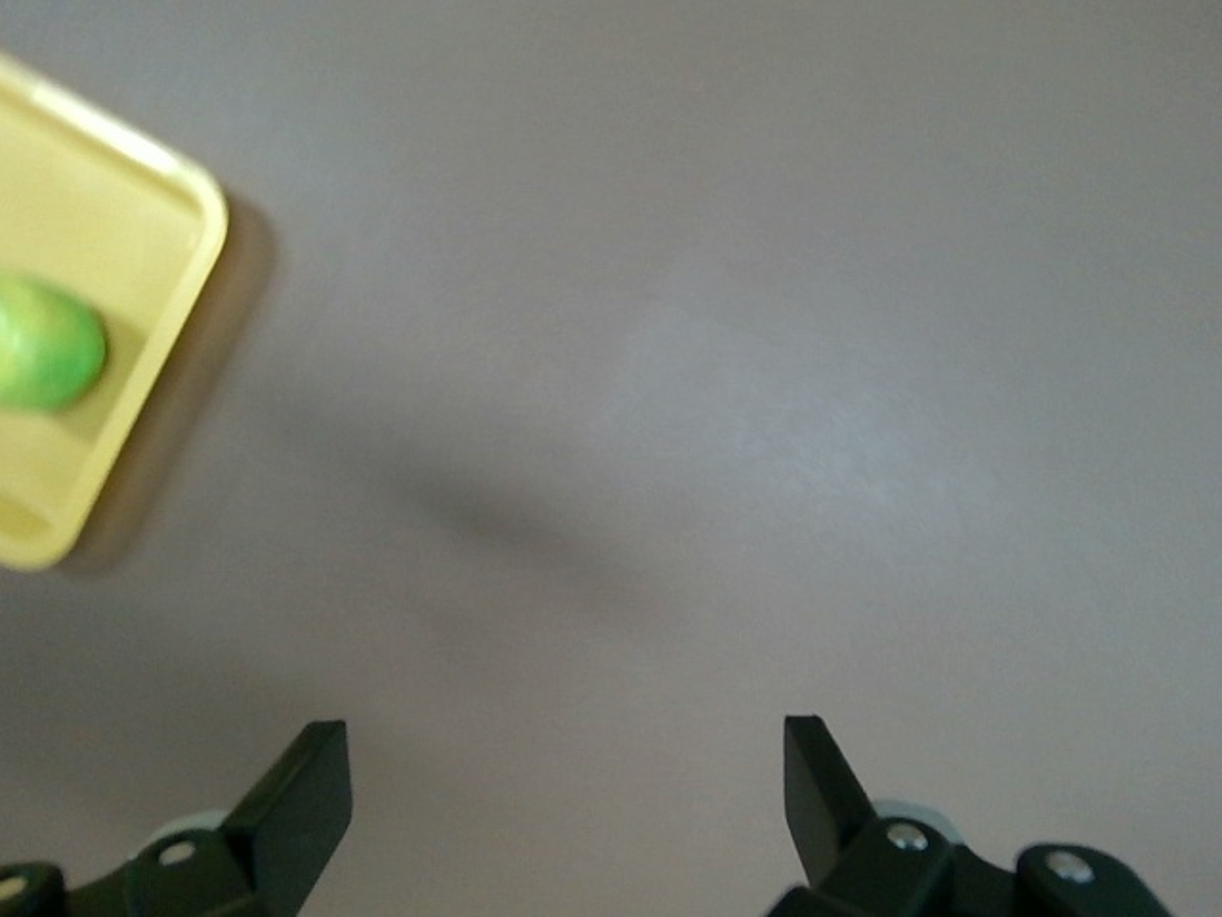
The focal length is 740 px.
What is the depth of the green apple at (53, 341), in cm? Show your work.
Real span ≈ 7.0 cm
Edge pixels: (53, 287), (53, 409)
Span in pixels = 409 − 287 = 122 px
Depth = focal length × real span / span in pixels = 740 × 7.0 / 122 = 42.5 cm
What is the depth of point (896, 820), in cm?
10.8
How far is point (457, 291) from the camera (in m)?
0.45
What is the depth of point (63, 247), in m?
0.46
